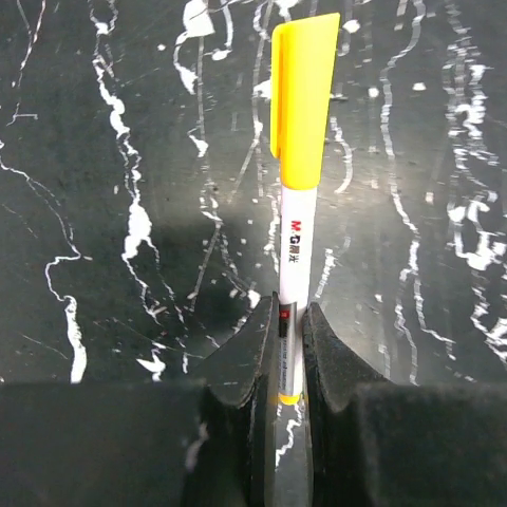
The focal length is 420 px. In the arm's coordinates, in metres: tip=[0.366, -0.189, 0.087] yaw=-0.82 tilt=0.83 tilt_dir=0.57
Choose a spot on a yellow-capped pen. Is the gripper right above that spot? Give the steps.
Yellow-capped pen: pixel (305, 42)
Spot straight below the gripper: (268, 284)
Gap right in the picture: about -0.007 m, after correcting for the viewing angle (in raw pixels, the point is right of the landing spot)
Gap up in the picture: about 0.068 m
Picture right, in the arm's axes = (cos(yaw), sin(yaw)) = (cos(-0.82), sin(-0.82)) = (0.682, -0.731)
Picture up, in the arm's axes = (-sin(yaw), cos(yaw)) = (0.731, 0.682)
Move = gap right * picture right + gap up * picture up = -0.007 * (0.682, -0.731) + 0.068 * (0.731, 0.682) = (0.045, 0.051) m
Target = tip + move = (0.366, -0.189) + (0.045, 0.051) = (0.411, -0.138) m
Distance to move = sqrt(0.045^2 + 0.051^2) = 0.068 m
Lined up (within 0.02 m)? 0.068 >= 0.02, so no
